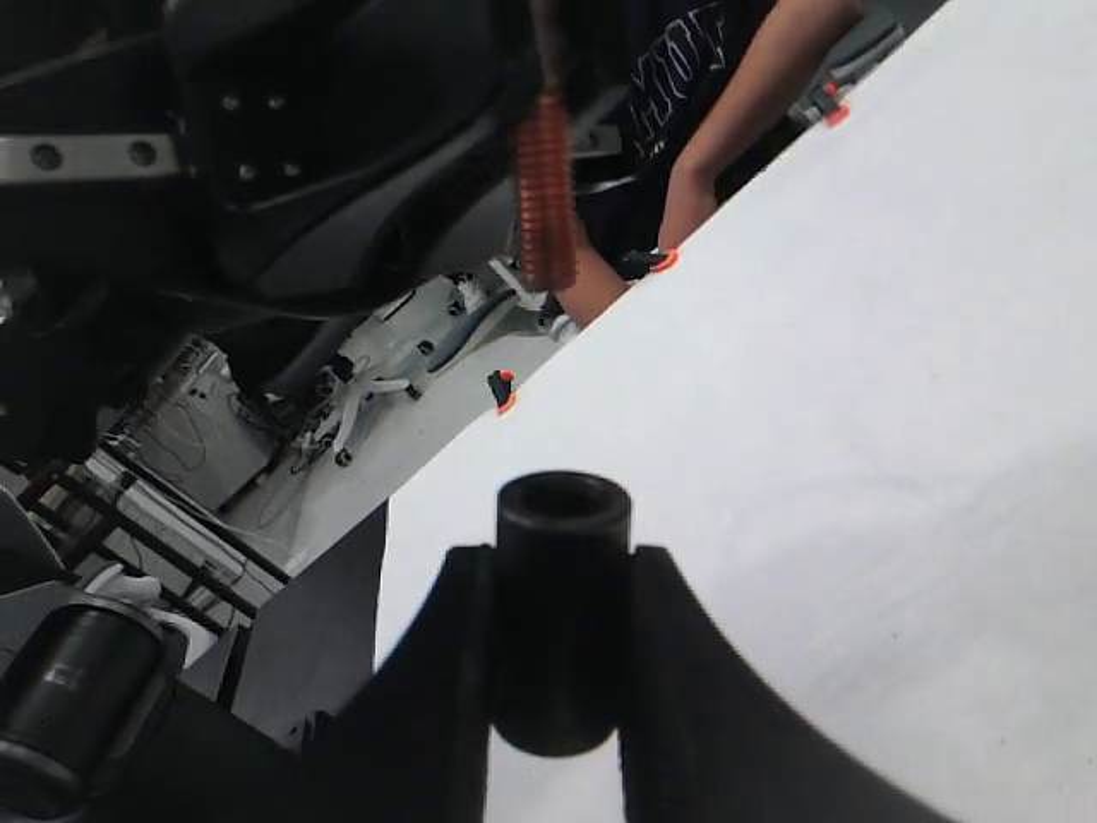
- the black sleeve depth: 104 millimeters
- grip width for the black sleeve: 17 millimeters
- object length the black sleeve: 36 millimeters
